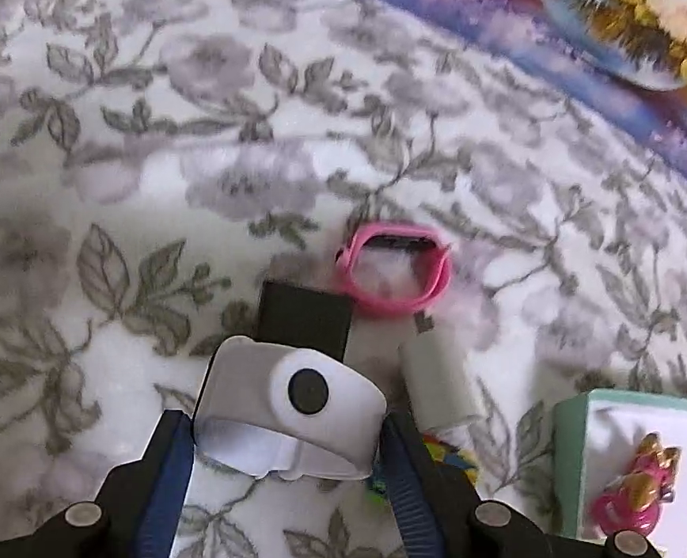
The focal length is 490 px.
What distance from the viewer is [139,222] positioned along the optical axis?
0.765ft

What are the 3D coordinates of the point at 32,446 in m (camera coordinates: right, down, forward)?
(-0.134, 0.074, 0.172)

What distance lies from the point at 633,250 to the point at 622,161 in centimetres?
10.2

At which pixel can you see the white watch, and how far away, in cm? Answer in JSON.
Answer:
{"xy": [293, 406], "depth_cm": 10.3}

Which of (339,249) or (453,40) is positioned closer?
(339,249)

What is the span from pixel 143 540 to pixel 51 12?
38.5cm

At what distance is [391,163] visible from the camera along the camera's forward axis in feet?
0.939

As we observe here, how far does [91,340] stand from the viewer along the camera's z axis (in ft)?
0.658

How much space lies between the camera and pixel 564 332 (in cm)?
27.8

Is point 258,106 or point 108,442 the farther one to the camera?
point 258,106

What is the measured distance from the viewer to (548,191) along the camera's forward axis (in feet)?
1.032

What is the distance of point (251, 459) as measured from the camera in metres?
0.120

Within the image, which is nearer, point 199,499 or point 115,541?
point 115,541

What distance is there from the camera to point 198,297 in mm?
226

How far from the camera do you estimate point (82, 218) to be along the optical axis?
0.224m

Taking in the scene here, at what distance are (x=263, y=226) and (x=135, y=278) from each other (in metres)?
0.072

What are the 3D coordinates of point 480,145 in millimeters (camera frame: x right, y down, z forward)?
(99, -94, 327)

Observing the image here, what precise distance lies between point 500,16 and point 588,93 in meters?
0.111
